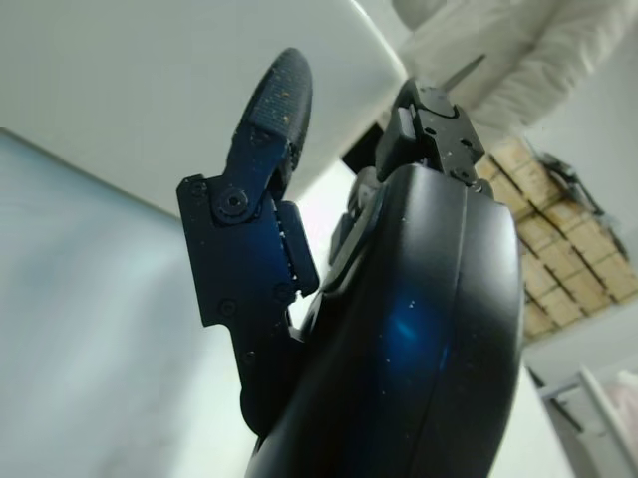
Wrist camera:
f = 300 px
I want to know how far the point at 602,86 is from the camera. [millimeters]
From the viewpoint of this photo, the point at 602,86 is 2412 millimeters away.
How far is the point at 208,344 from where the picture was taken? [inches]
Relative to the camera, the point at 208,344 sits at a depth of 6.4 inches.
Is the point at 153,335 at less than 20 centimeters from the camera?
Yes
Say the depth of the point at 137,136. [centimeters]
Looking through the camera, the point at 137,136 is about 15.6 centimeters away.
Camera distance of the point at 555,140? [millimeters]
From the lens, the point at 555,140 is about 2547 millimeters away.
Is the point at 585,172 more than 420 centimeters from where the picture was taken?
No
